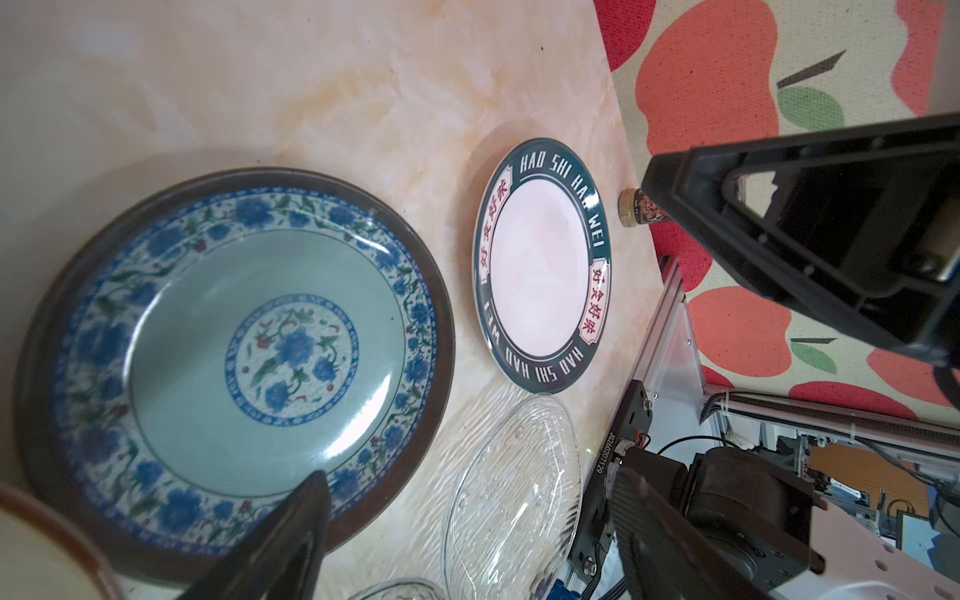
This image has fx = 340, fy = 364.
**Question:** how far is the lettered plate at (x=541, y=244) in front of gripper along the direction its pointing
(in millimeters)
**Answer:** 194 millimeters

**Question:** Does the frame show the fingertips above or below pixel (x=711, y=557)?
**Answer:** above

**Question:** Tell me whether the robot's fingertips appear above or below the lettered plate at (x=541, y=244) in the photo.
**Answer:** below

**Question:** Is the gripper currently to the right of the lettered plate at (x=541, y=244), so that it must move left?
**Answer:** nope

